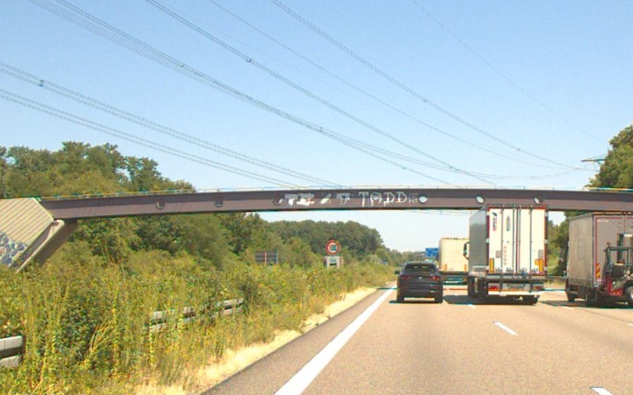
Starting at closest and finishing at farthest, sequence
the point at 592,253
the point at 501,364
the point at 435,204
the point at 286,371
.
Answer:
the point at 286,371
the point at 501,364
the point at 592,253
the point at 435,204

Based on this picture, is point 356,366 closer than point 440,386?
No

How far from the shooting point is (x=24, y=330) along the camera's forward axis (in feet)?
39.6

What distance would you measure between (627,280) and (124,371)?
32747mm

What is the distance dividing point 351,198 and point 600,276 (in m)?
36.3

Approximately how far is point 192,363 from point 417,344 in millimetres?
7110

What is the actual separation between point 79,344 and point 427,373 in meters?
5.12

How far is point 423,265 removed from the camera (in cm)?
4771

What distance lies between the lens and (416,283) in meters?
47.1

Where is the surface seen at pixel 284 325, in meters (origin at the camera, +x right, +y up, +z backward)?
(-0.75, -2.86, -27.02)

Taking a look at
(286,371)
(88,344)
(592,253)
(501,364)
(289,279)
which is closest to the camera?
(88,344)

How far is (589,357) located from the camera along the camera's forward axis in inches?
752

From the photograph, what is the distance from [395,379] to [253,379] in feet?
6.25

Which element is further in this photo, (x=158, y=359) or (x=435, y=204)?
(x=435, y=204)

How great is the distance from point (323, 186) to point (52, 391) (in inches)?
2728

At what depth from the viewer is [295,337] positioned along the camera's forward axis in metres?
24.7

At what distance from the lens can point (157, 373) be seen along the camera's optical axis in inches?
560

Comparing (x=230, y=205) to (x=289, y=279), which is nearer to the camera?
(x=289, y=279)

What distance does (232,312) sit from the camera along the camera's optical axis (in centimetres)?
2207

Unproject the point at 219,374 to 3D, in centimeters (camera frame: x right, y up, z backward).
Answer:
(-132, -232, -1587)

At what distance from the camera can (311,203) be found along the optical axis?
79998 millimetres

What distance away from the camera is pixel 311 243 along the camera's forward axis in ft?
206

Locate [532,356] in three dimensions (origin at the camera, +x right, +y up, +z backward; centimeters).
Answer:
(366, -258, -1915)
